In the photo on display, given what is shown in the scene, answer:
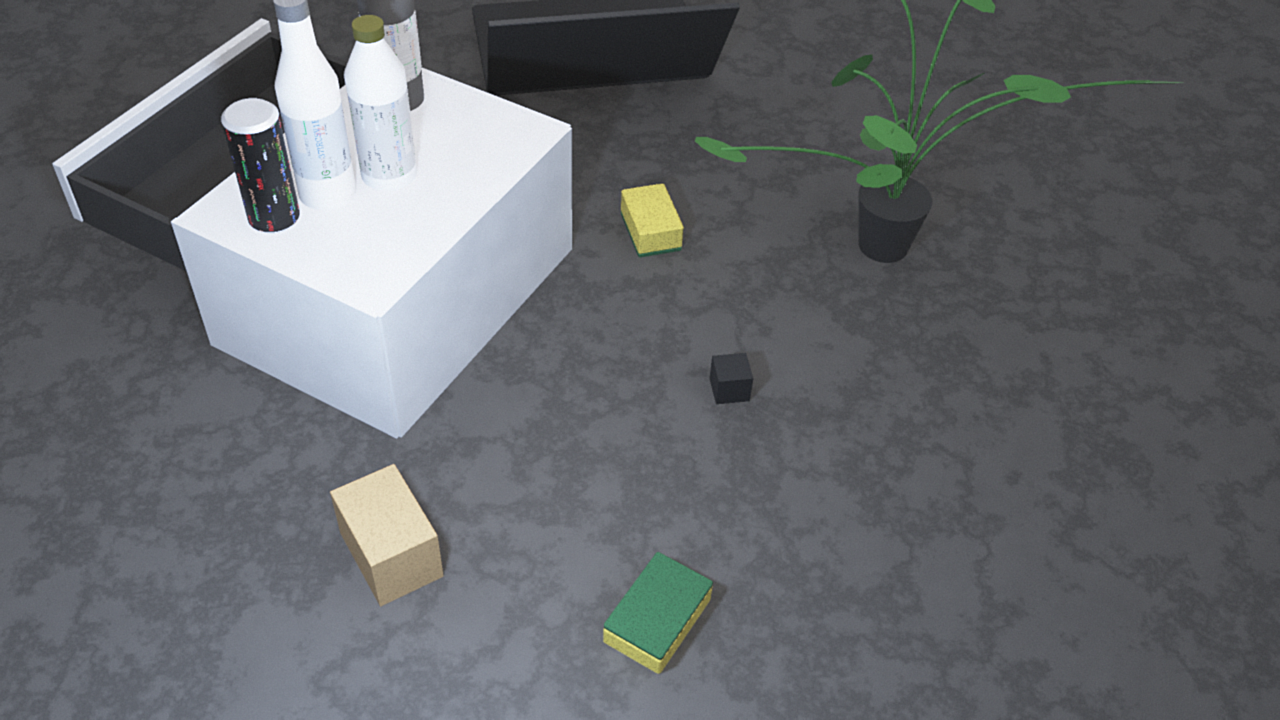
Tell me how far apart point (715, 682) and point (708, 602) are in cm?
8.4

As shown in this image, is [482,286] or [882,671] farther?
[482,286]

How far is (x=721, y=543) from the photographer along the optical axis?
1253 millimetres

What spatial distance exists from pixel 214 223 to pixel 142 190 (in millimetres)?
218

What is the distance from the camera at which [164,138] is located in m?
1.444

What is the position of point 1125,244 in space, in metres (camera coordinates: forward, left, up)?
(1.581, -0.619, 0.147)

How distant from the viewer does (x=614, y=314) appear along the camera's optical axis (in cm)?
146.3

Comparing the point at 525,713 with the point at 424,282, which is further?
the point at 424,282

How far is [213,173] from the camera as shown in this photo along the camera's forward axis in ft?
4.774

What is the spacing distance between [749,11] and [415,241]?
0.866 meters

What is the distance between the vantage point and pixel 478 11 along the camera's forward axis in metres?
1.861

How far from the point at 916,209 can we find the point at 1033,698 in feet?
1.969

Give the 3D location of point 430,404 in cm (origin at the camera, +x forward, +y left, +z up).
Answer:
(135.9, 23.0, -4.9)

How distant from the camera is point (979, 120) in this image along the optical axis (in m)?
1.745

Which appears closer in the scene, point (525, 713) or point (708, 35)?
point (525, 713)

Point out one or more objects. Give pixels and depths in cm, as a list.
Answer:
- can (261, 165): 119.5 cm
- bottle (312, 113): 120.0 cm

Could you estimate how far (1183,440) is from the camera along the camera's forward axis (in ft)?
4.483

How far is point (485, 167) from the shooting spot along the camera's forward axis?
1.347 meters
